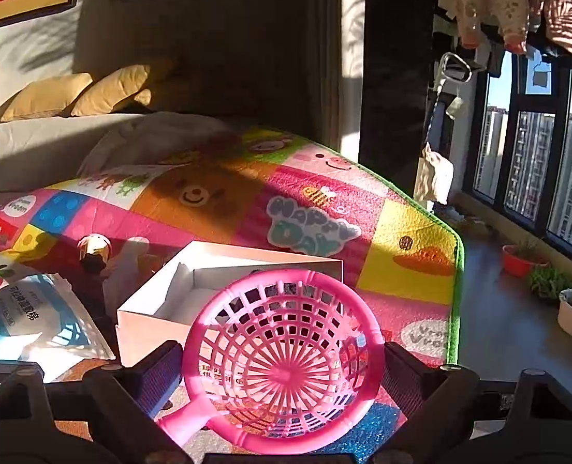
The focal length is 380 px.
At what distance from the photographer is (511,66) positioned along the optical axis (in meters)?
2.706

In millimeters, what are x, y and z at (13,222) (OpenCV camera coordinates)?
(-530, -27, 617)

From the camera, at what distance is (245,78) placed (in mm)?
1346

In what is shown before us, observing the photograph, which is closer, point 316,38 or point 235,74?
point 316,38

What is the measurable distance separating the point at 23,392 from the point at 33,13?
1.942m

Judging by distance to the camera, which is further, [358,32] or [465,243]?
[465,243]

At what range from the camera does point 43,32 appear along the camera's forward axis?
4.375 feet

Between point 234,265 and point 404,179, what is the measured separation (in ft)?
2.900

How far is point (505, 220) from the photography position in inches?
108.07

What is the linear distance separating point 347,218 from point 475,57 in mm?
2308

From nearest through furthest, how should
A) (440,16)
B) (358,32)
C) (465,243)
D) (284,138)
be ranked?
(284,138) < (358,32) < (440,16) < (465,243)

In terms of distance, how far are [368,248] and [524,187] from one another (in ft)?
9.270

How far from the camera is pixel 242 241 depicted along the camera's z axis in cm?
58.1

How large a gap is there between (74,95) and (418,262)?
53.27 inches

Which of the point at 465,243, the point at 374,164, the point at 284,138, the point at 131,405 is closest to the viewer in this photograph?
the point at 131,405

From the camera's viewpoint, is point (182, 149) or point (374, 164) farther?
point (374, 164)

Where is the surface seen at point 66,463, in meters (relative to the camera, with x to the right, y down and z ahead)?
(-0.035, 0.036, 0.045)

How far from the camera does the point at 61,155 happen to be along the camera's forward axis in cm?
121.8

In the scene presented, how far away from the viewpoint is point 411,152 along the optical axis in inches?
47.14

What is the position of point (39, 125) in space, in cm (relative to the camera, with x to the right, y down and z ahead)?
(-95.2, -42.8, 124.0)

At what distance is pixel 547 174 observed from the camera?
2323 millimetres

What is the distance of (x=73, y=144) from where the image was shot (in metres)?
1.214

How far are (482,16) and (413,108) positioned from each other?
2.517 feet
